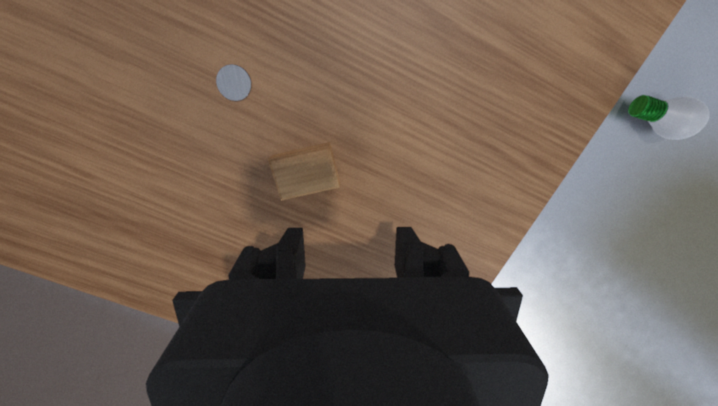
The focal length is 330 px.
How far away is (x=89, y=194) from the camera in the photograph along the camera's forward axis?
198mm

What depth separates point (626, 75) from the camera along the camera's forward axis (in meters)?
0.18

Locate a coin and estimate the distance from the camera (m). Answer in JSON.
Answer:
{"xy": [234, 82], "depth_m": 0.178}

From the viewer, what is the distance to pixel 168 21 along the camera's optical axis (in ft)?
0.56

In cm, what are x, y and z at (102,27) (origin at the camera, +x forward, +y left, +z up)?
(16.9, 13.0, 8.9)

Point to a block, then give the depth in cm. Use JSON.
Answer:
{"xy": [305, 171], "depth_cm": 18.3}

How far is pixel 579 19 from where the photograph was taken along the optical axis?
175 millimetres

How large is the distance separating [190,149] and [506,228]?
199 millimetres

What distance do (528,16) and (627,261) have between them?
0.17m

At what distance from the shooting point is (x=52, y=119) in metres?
0.18

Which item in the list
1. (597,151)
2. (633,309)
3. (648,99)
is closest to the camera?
(648,99)

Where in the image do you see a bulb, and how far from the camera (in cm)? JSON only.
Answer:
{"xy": [671, 115], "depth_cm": 17.6}

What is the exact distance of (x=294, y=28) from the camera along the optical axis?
0.566 ft

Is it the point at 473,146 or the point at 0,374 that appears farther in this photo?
the point at 0,374

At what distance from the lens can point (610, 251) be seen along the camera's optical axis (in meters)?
0.22

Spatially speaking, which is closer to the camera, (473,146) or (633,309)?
(473,146)

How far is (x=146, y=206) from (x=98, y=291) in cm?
7.3

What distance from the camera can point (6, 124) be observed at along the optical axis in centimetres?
18.4

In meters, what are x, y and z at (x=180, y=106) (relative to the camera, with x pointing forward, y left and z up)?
(0.183, 0.098, 0.053)

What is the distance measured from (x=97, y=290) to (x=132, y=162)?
9.5 centimetres
